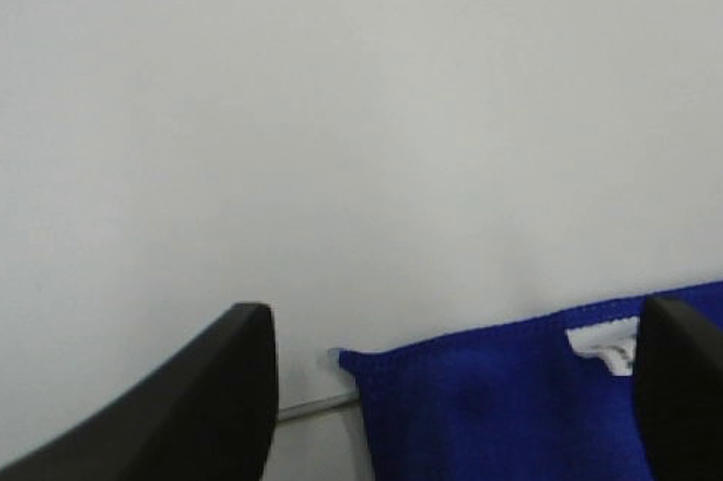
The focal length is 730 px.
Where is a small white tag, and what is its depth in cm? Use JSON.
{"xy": [603, 347], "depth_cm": 20.6}
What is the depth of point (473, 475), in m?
0.18
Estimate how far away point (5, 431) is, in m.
0.17
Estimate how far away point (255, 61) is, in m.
0.24
